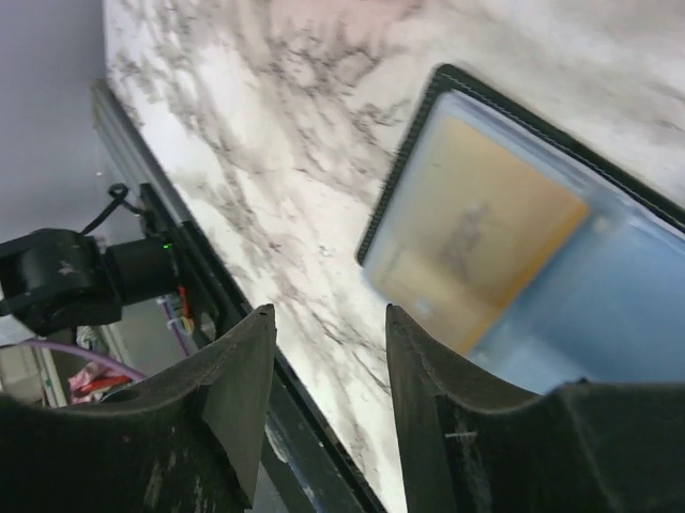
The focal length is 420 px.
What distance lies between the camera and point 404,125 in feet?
0.600

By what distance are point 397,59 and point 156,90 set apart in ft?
0.981

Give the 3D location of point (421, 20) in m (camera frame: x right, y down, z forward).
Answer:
(0.030, -0.094, 0.164)

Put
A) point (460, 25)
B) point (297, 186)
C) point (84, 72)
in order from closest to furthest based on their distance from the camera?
point (460, 25), point (297, 186), point (84, 72)

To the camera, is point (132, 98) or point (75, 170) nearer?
point (132, 98)

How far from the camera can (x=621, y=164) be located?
0.125 meters

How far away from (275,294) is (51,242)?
21.2 cm

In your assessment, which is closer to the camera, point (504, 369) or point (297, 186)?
point (504, 369)

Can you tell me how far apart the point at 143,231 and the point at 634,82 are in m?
0.485

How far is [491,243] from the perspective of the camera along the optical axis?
0.492 feet

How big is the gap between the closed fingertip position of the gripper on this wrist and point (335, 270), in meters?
0.100

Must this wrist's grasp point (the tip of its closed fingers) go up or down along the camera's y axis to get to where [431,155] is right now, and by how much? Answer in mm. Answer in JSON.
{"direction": "up", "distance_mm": 59}

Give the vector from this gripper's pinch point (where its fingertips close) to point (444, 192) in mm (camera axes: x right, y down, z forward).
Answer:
(43, -45, 9)

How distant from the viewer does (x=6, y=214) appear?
0.601 m

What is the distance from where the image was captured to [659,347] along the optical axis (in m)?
0.121

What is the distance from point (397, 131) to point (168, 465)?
160 millimetres

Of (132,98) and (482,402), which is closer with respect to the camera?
(482,402)

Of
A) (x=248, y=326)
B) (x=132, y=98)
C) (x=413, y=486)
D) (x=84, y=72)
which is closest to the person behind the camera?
(x=413, y=486)

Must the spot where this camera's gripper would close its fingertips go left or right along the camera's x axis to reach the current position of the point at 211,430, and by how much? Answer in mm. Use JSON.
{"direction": "left", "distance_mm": 20}

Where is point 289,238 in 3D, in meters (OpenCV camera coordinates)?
(-0.037, -0.014, 0.277)

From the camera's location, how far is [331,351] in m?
0.273

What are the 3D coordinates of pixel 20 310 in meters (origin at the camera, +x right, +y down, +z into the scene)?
(-0.259, 0.041, 0.331)

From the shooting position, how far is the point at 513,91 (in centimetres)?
14.4

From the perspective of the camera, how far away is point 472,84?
15.0 centimetres

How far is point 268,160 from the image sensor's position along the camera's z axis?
0.897ft

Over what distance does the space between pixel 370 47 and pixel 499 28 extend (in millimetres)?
62
